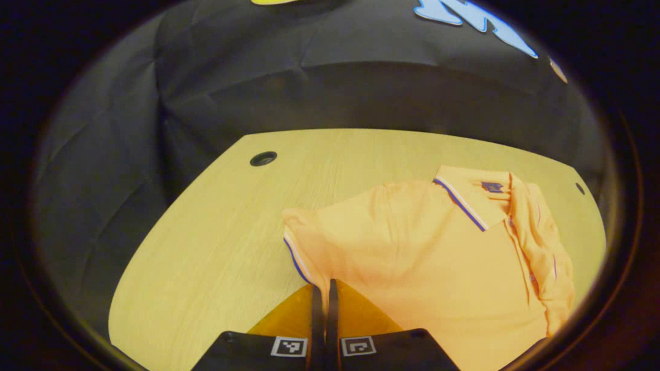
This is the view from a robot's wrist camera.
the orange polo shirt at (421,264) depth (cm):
16.6
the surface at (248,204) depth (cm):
27.5
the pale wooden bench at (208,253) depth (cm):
20.1
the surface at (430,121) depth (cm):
41.9
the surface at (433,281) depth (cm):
15.2
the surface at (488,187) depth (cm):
23.5
